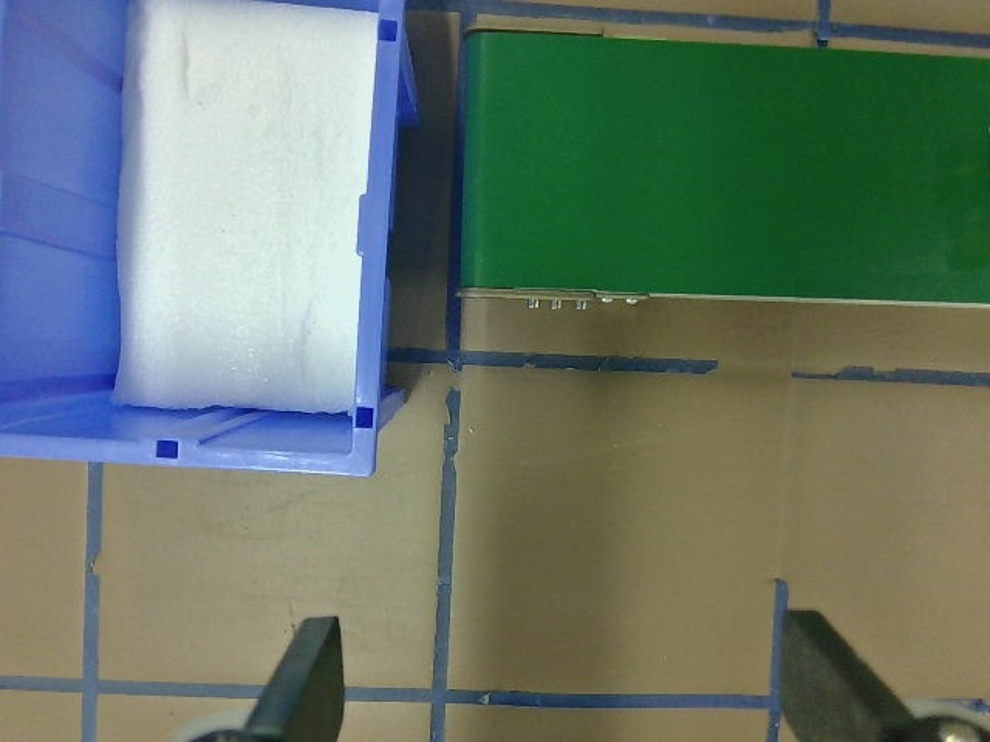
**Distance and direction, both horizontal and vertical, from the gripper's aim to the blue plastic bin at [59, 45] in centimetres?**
Left: 25 cm; up: 21 cm

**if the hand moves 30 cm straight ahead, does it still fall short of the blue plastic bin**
No

